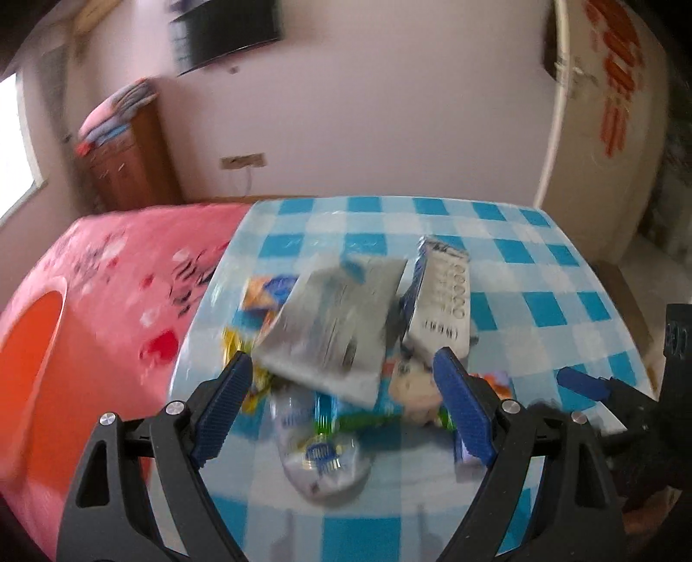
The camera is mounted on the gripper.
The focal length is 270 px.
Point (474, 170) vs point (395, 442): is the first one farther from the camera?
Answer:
Yes.
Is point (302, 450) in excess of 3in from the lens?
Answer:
Yes.
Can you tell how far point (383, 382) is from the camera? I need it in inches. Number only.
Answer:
7.2
